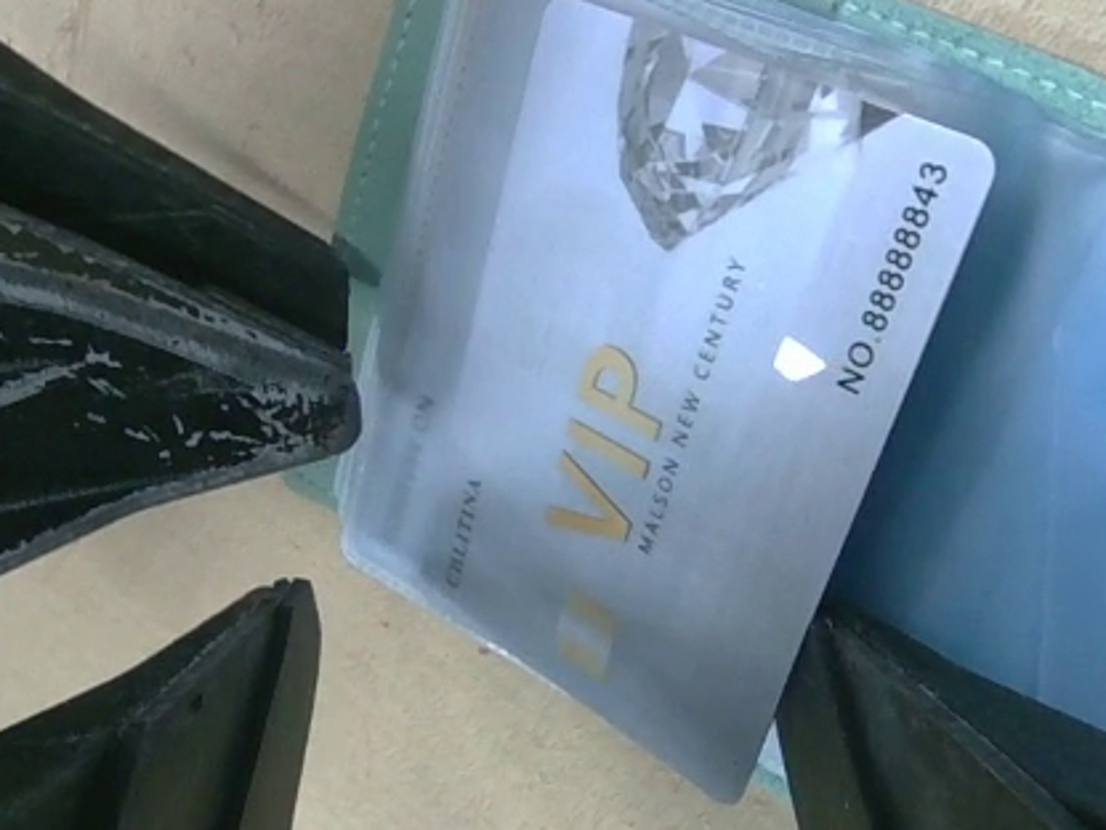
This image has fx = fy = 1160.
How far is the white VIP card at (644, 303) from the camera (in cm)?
15.6
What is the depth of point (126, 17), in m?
0.198
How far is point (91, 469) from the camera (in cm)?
13.3
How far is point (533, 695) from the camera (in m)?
0.183
